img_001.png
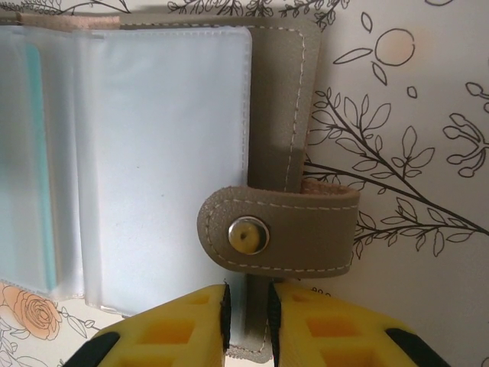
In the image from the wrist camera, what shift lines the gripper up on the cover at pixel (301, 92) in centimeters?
right: 1.3 centimetres / up: 6.1 centimetres
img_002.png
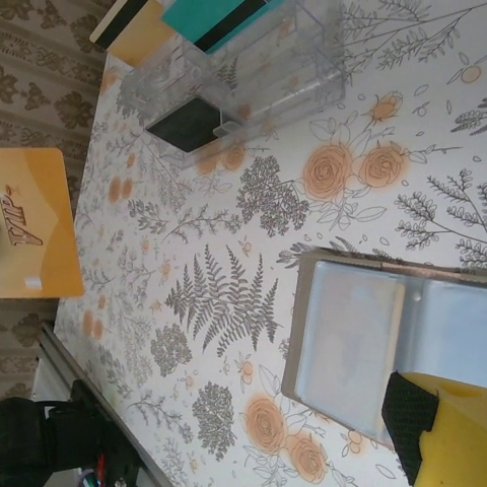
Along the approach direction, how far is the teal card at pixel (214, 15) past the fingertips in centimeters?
~27.9 centimetres
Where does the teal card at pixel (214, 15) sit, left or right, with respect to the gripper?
right
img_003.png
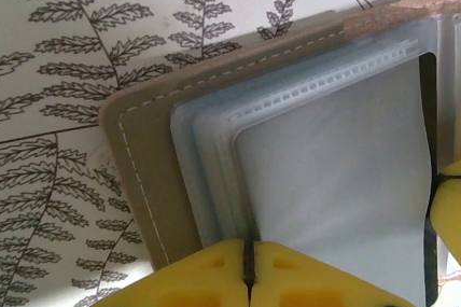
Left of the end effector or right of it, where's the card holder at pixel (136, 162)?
left
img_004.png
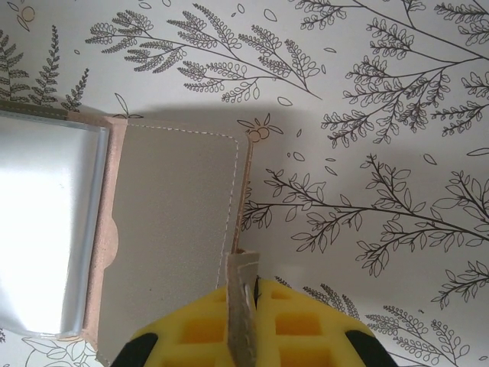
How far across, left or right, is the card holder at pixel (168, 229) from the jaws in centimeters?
left: 3.3 centimetres
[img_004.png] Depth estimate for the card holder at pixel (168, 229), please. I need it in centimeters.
~12.0 centimetres
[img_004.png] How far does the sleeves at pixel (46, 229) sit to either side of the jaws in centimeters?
left: 8.8 centimetres
